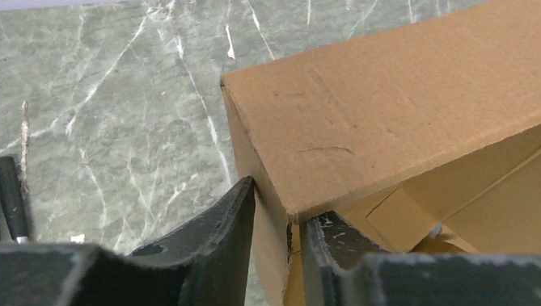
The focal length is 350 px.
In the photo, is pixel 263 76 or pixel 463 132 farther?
pixel 263 76

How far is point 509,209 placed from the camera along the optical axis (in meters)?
0.238

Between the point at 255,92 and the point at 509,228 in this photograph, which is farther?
the point at 509,228

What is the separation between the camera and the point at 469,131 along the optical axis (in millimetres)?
118

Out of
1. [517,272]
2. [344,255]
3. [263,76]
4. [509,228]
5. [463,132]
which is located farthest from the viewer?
[509,228]

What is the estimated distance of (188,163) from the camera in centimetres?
37.0

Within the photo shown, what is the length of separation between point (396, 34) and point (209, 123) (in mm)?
267

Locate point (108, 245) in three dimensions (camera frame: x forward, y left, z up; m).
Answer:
(0.337, 0.151, -0.087)

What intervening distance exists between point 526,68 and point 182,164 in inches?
12.15

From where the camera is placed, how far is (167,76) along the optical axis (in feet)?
1.307

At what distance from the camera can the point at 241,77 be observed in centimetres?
14.0

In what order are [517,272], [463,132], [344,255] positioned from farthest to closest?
[463,132] > [344,255] > [517,272]

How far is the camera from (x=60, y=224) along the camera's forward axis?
1.112ft

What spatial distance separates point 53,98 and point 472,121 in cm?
39.6

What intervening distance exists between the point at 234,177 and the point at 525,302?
34.6 cm

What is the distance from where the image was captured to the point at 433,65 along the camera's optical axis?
0.449ft

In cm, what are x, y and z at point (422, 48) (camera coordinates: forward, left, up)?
(14.3, -6.5, 4.4)

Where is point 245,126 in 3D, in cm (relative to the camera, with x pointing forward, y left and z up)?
(12.7, 0.9, 1.0)

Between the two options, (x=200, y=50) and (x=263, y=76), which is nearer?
(x=263, y=76)

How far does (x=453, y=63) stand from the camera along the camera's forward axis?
0.449 ft

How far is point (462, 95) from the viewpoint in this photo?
12.8 centimetres

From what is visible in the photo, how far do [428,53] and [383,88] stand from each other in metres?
0.029

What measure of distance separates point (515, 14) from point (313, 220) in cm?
13.9
